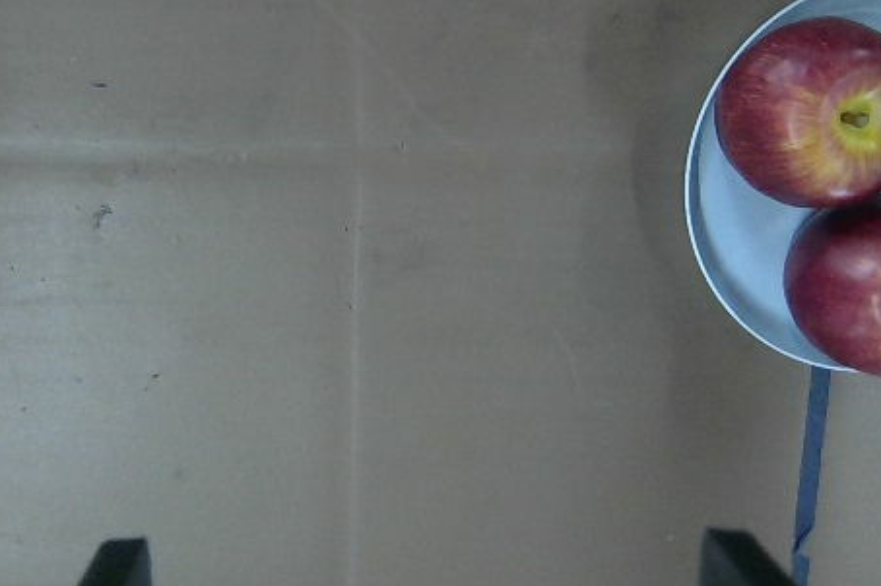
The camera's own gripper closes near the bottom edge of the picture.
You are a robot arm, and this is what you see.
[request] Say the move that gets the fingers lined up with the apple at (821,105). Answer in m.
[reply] 0.171 m right, 0.090 m up
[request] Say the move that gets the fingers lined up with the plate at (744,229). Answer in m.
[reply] 0.170 m right, 0.034 m up
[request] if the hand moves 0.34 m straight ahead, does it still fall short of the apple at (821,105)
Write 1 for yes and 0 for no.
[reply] 0
